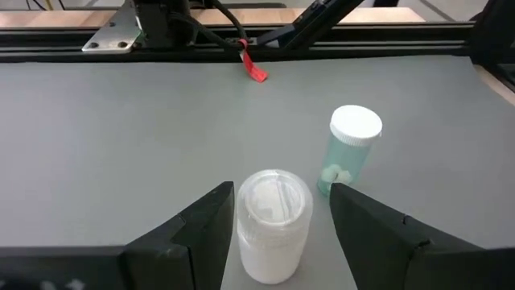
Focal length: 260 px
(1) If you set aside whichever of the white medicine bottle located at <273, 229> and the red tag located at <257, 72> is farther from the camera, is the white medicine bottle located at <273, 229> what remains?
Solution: Yes.
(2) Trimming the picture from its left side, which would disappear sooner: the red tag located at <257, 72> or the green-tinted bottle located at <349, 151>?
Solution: The red tag.
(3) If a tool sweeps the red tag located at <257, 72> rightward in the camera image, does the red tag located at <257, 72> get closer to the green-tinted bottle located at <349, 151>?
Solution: Yes.
